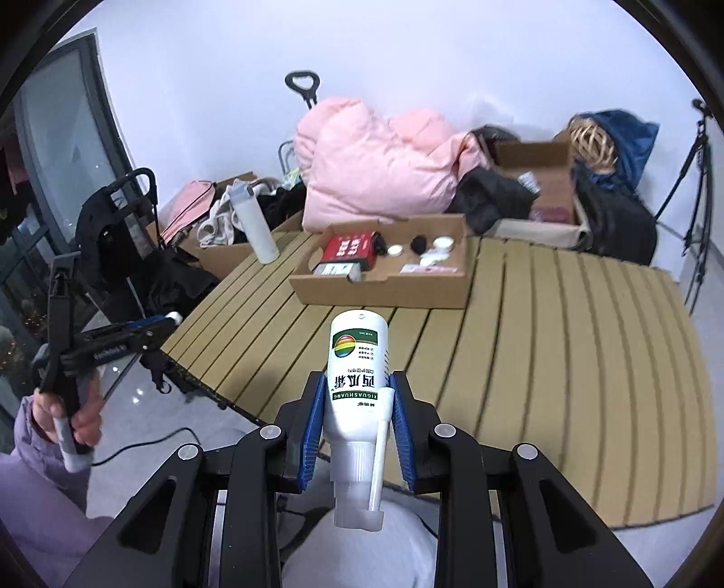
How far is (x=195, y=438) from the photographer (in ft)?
2.93

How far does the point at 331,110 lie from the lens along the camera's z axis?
71.7 cm

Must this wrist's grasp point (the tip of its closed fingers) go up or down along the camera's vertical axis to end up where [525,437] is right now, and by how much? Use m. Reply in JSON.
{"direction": "down", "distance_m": 0.118}

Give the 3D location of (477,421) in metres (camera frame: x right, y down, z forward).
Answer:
(0.145, 0.139, 0.294)

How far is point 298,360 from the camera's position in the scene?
0.44 metres

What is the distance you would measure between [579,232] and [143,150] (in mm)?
2140

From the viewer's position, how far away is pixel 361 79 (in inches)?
32.66

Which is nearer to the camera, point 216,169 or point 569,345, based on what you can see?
point 569,345

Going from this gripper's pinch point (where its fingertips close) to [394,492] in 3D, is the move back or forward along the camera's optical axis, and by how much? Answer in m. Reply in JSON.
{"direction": "forward", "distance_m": 0.137}

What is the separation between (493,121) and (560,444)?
1011 mm

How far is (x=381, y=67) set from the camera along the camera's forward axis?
766 mm

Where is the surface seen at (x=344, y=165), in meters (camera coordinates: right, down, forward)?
(-0.033, -0.342, 0.618)

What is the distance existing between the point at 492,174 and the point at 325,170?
0.41m

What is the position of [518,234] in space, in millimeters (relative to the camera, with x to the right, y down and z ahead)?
(370, -165, 547)

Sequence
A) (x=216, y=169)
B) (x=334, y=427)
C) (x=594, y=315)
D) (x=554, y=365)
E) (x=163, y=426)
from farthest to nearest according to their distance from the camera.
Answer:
(x=216, y=169), (x=163, y=426), (x=594, y=315), (x=554, y=365), (x=334, y=427)

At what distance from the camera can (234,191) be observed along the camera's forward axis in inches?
23.26

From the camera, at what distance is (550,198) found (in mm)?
566

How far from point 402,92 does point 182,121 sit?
4.772 feet

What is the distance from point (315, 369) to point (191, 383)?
0.84m

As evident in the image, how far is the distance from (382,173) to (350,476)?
620 millimetres

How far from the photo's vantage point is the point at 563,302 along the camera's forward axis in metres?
0.38

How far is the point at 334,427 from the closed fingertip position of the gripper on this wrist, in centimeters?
3.3

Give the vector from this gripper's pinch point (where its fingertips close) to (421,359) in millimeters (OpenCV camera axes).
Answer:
(89, 40, 256)

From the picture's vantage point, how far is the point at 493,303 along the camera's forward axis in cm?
42.5

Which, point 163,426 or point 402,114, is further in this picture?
point 163,426

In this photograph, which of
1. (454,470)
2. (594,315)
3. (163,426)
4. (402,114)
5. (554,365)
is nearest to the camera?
(454,470)

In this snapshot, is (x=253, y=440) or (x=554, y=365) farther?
(x=554, y=365)
